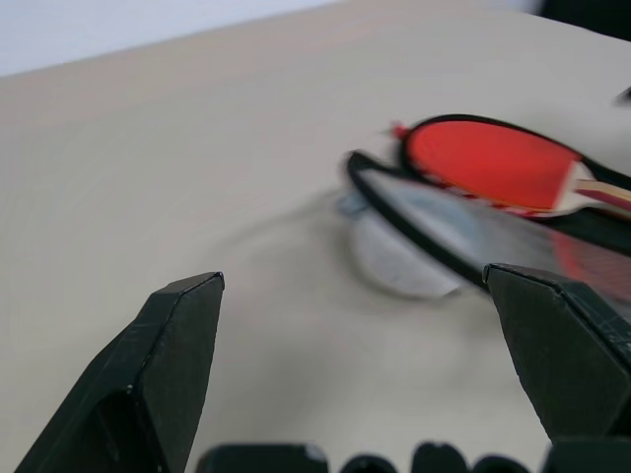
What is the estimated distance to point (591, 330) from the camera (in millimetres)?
66

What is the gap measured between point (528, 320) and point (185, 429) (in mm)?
74

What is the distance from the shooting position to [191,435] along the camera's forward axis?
7.7 centimetres

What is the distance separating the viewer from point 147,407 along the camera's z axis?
60 mm

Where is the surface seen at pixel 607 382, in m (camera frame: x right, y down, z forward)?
(0.047, 0.023, 0.061)

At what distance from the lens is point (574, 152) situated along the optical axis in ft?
1.11

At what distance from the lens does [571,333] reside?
70mm

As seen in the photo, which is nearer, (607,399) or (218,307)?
(607,399)

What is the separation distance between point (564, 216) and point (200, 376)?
11.41 inches

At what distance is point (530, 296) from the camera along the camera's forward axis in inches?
3.27

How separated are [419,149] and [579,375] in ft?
0.94

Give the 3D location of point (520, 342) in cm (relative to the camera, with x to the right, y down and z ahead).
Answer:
(4.7, 2.3, 8.8)

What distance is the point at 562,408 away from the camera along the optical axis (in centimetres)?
7.2

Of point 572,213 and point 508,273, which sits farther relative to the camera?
point 572,213

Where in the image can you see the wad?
[393, 260]

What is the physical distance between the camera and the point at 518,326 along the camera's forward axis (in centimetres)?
8.9

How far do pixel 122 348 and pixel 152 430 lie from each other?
0.01 meters
